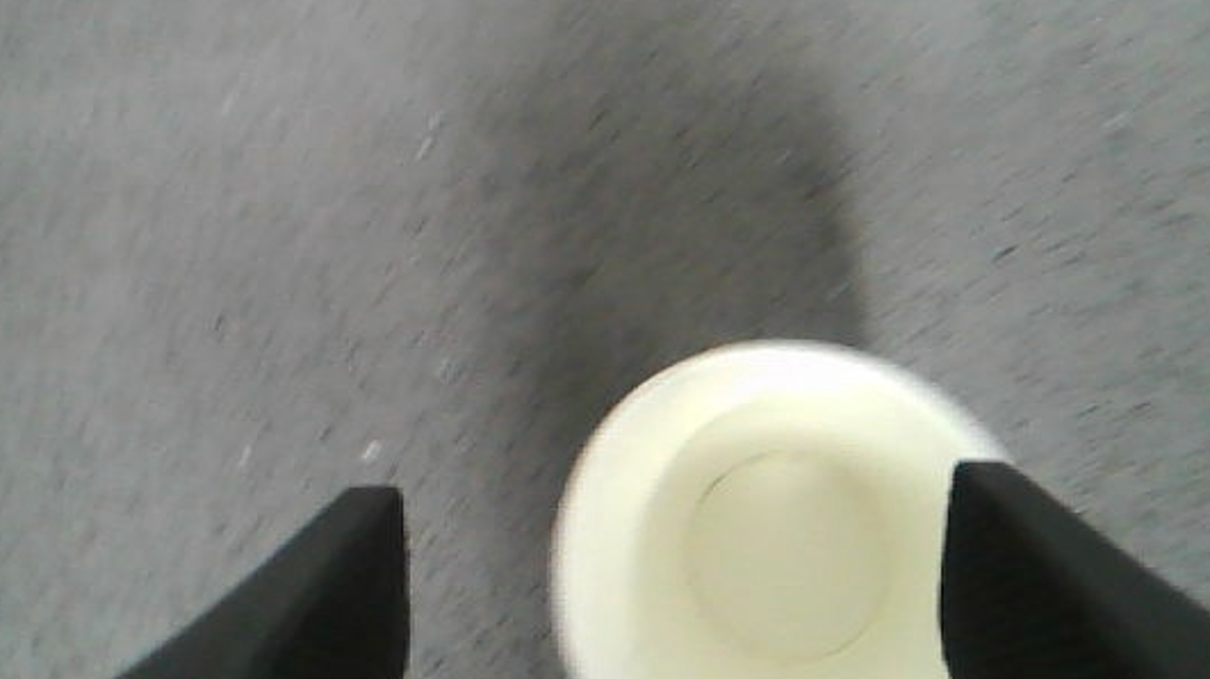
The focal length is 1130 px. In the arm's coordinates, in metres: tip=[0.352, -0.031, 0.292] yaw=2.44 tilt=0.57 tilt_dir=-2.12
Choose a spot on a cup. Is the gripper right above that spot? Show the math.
Cup: at (748, 538)
Where the gripper would land: (725, 499)
Error right in the image ≈ 0.006 m
Error up in the image ≈ -0.010 m
Image right, in the arm's axes = (cos(yaw), sin(yaw)) = (cos(2.44), sin(2.44)) = (-0.764, 0.645)
Image up, in the arm's axes = (-sin(yaw), cos(yaw)) = (-0.645, -0.764)
Move = error right × image right + error up × image up = 0.006 × (-0.764, 0.645) + (-0.010) × (-0.645, -0.764) = (0.002, 0.012) m
Target = tip + move = (0.352, -0.031) + (0.002, 0.012) = (0.354, -0.019) m
Distance to move = √(0.002² + 0.012²) = 0.012 m
Lined up (within 0.02 m)? 0.012 < 0.02, so yes
